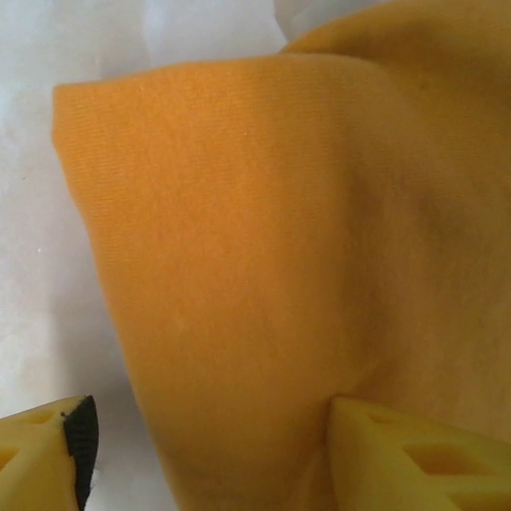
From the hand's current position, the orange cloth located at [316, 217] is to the right.
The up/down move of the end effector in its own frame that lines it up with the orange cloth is 42 mm up.
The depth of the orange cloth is 88 mm.
